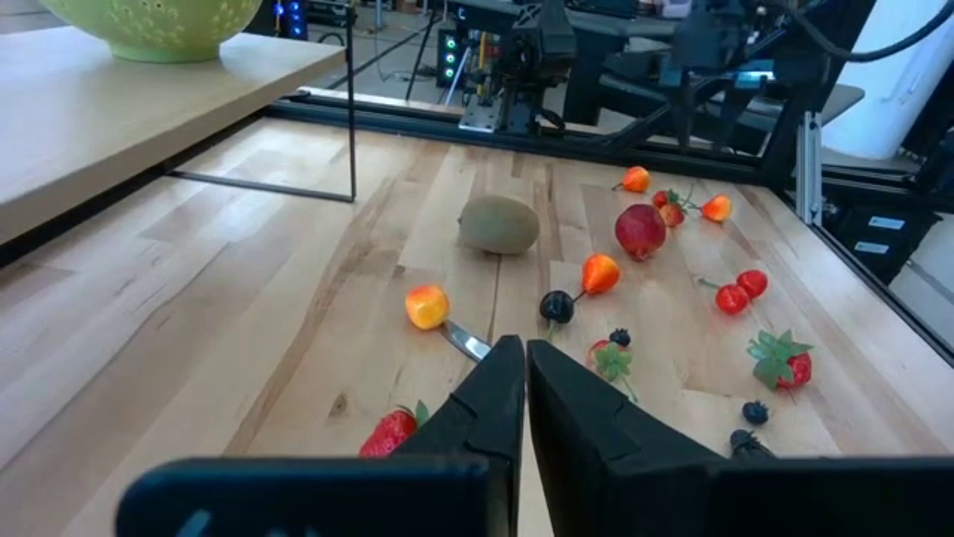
Input: I'm trying to aim at the strawberry at (783, 367) — tell me the sideways and up/down shift.
Output: You'd go 19cm to the right and 12cm down.
Input: How far does the hand need to go straight ahead to be even with the brown-green kiwi-like ball at (498, 221)?
Output: 32cm more.
Input: how far to the knife blade from the fingertips
Output: I estimate 22cm.
Input: Along the approach axis only, how far from the fingertips to the strawberry at (783, 367)?
Output: It's 19cm.
Input: How far does the hand need to go straight ahead to be even with the red apple-like ball at (641, 225)?
Output: 34cm or so.
Input: Sideways, where's the red apple-like ball at (641, 225) compared to the fingertips?
Output: I'd say 14cm to the right.
